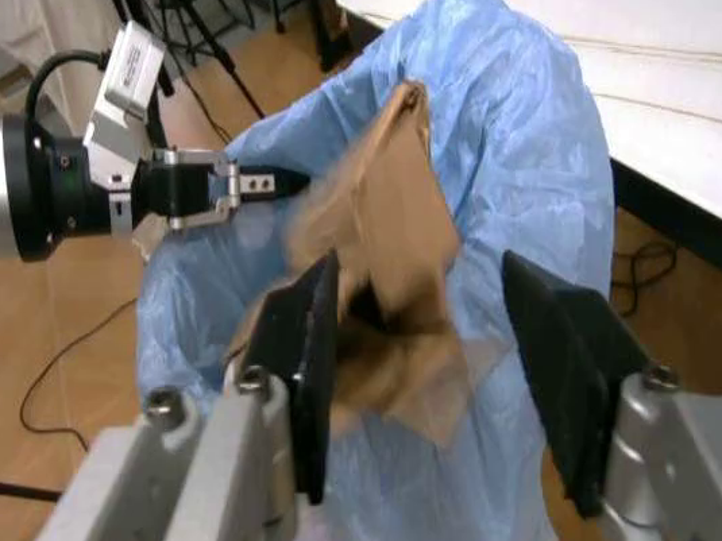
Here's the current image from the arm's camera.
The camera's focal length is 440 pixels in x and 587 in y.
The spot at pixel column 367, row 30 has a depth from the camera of 60 cm.
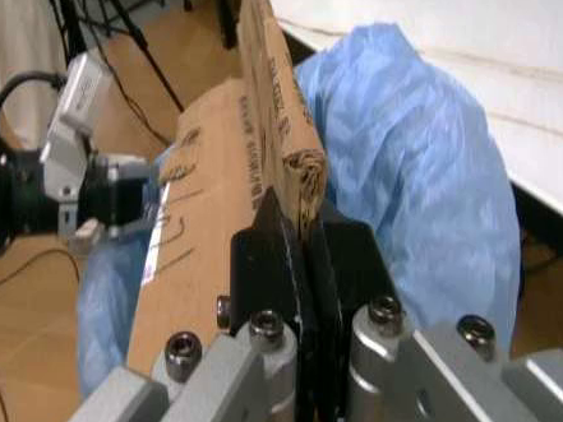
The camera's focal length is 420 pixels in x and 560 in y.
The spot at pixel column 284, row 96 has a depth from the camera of 14 cm.
